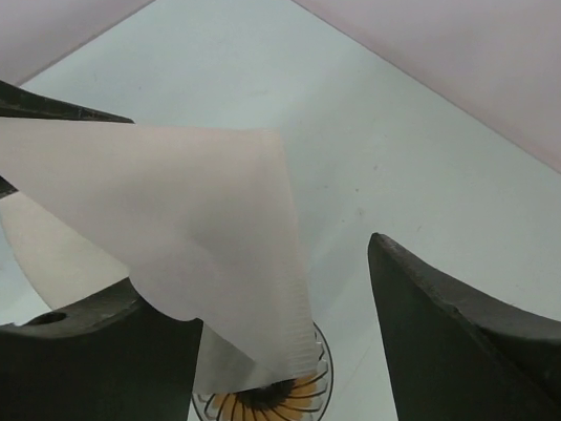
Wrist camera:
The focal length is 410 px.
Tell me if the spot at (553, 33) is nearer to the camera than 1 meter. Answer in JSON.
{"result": true}
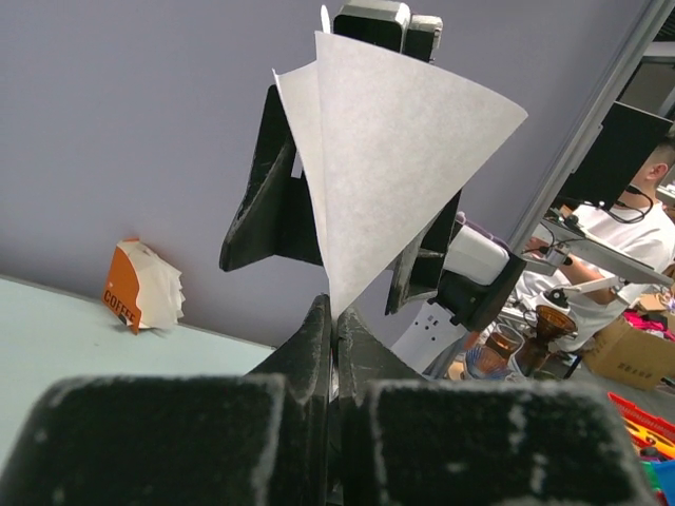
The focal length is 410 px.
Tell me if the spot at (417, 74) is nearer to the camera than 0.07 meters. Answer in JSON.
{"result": false}
